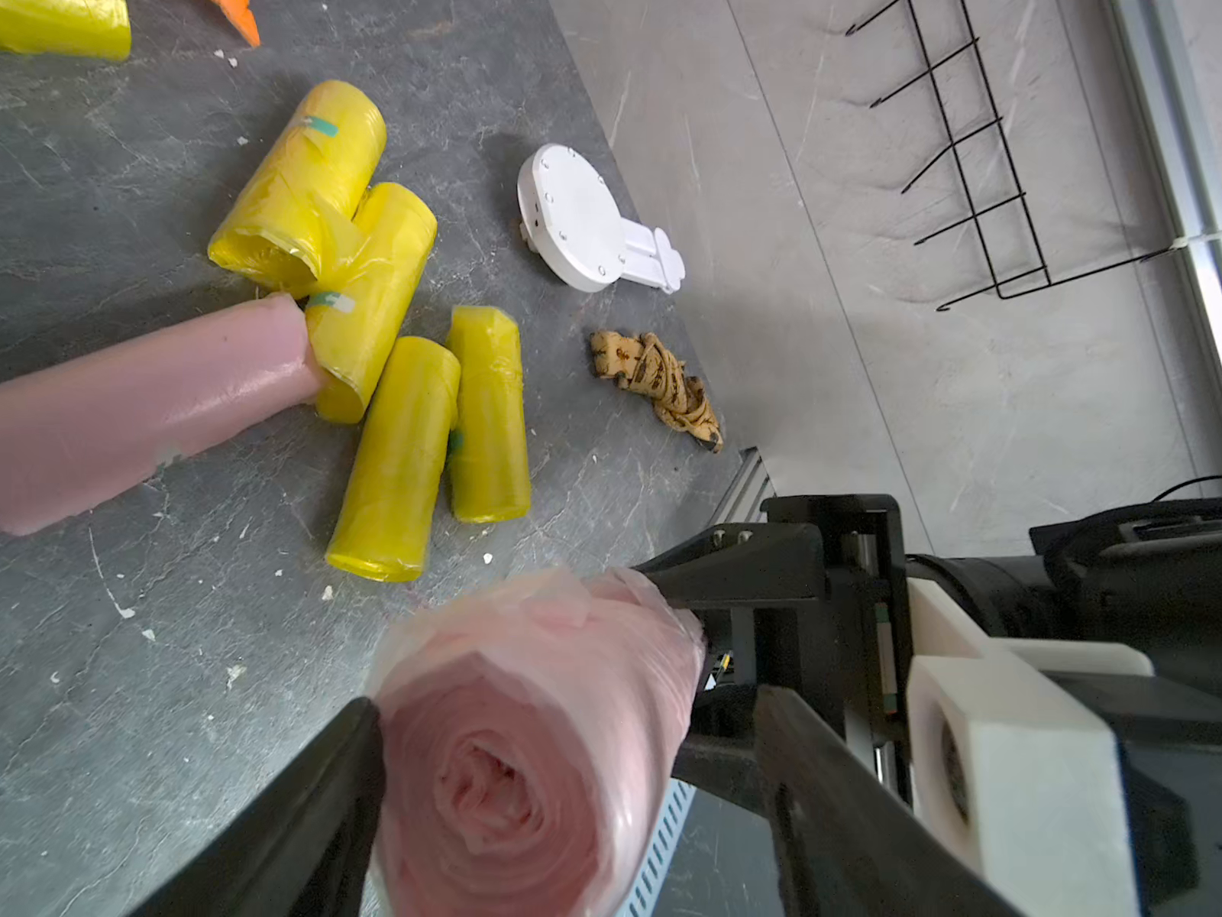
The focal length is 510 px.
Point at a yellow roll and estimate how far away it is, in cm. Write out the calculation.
Location: (383, 529)
Edges: (369, 578), (438, 345)
Size in pixels = √((438 − 369)² + (578 − 345)²) = 243 px
True size ≈ 13.6 cm
Depth = focal length × true size / size in pixels = 510 × 13.6 / 243 = 28.5 cm
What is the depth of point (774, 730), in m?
0.090
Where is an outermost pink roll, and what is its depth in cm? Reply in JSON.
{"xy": [51, 441], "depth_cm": 18.6}
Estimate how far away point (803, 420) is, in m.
0.747
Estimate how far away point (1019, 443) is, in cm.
62.4
